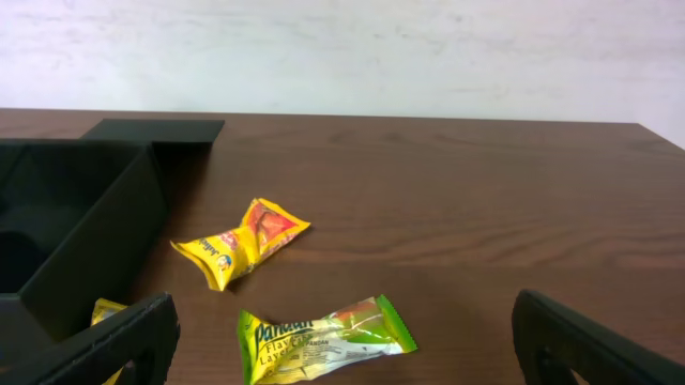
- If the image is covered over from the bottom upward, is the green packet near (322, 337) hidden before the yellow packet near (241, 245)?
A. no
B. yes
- B
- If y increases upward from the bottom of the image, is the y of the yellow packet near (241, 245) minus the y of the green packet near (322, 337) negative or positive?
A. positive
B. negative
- A
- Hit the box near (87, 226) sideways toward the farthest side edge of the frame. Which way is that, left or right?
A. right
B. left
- A
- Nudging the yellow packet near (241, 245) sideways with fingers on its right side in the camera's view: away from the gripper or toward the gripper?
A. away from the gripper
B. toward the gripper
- A
